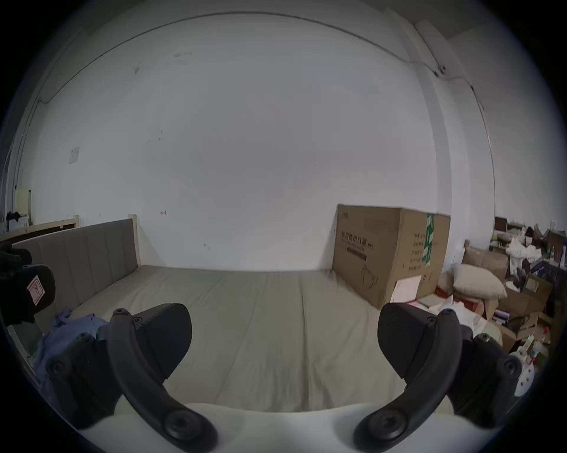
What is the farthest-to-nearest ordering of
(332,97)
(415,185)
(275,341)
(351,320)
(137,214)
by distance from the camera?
(415,185) > (332,97) > (137,214) > (351,320) > (275,341)

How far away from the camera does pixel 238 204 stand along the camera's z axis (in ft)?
3.465

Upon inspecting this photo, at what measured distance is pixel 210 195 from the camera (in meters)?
1.017

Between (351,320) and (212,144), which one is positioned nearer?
(351,320)

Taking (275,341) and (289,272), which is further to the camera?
(289,272)

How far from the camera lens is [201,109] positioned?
91.0 cm

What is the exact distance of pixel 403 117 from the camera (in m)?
1.114

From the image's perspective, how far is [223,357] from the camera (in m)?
0.388

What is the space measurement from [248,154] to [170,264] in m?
0.951

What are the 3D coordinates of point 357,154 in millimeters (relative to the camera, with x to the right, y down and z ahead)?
(558, -552, 1116)

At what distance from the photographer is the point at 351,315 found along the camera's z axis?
635mm

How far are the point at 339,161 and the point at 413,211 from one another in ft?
2.192

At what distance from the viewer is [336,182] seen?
3.715 ft

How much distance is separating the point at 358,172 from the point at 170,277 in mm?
1483

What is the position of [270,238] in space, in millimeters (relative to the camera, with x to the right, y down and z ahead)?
(-84, 76, 1121)

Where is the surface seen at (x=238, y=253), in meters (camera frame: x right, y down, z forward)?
(-0.306, 0.180, 1.097)

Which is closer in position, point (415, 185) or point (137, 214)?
point (137, 214)

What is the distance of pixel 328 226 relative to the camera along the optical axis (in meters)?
1.179

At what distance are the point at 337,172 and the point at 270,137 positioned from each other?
1.737 ft

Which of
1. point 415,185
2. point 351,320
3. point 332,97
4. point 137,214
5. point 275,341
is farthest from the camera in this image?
point 415,185

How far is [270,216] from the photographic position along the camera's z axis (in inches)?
43.35

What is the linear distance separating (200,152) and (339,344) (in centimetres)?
127.2

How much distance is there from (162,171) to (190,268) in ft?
2.353
